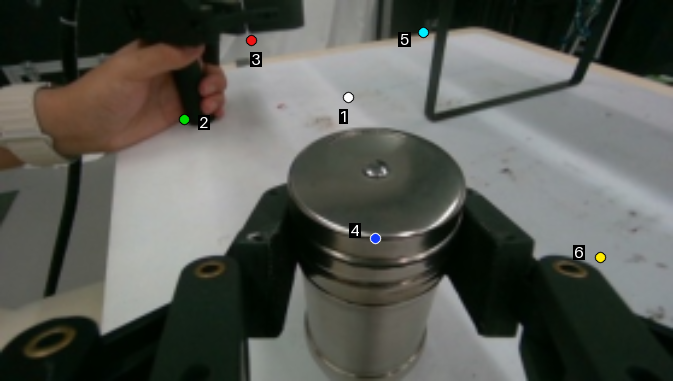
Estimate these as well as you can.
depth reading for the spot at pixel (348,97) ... 352 millimeters
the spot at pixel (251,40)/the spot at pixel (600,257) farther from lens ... The spot at pixel (251,40)
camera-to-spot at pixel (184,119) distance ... 318 millimeters
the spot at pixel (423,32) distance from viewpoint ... 1921 millimeters
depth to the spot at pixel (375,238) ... 62 millimeters
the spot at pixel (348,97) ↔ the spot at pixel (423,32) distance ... 1817 millimeters
